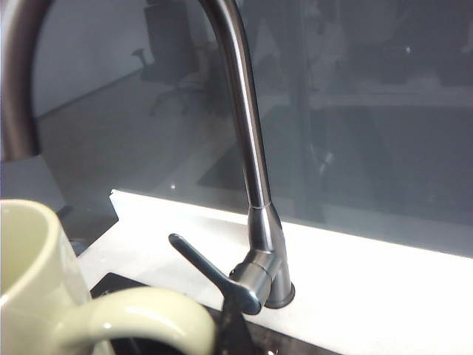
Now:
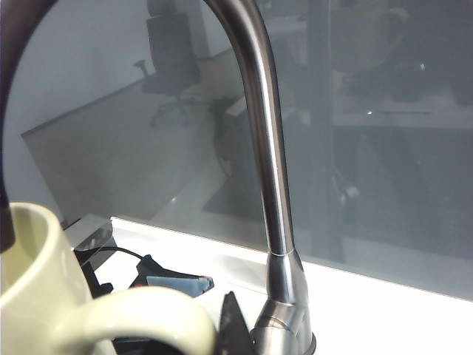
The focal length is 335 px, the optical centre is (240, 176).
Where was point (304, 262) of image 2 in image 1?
[285, 222]
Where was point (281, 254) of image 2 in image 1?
[260, 207]
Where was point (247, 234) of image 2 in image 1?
[235, 199]
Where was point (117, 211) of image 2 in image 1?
[118, 185]
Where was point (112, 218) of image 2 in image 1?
[113, 191]
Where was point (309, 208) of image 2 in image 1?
[287, 172]
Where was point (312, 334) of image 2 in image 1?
[292, 284]
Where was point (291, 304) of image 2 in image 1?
[270, 252]
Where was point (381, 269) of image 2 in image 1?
[351, 224]
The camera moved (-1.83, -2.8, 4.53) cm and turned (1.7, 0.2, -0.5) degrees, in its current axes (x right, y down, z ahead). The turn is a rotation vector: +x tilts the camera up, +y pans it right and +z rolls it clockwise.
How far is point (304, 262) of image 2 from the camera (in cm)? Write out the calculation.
Same point in image 1: (285, 222)
Lens distortion: small
Corrected for the turn = (285, 222) rotated by (-1.7, -0.2, 0.5) degrees = (284, 233)
Parallax in y = 233 - 262 = -29 px
Pixels from centre = 233 - 176 = 57 px
Depth = (focal length · move down - pixels from centre · move ahead) / parallax = (335 · (-2.8) - 57 · 4.53) / (-29) = (-938 - 258.21) / (-29) = -1196.21 / (-29) = 41.2 cm
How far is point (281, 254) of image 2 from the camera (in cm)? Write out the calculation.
Same point in image 1: (260, 207)
Lens distortion: small
Corrected for the turn = (260, 207) rotated by (-1.7, -0.2, 0.5) degrees = (259, 217)
Parallax in y = 217 - 254 = -37 px
Pixels from centre = 217 - 176 = 41 px
Depth = (focal length · move down - pixels from centre · move ahead) / parallax = (335 · (-2.8) - 41 · 4.53) / (-37) = (-938 - 185.73) / (-37) = -1123.73 / (-37) = 30.4 cm
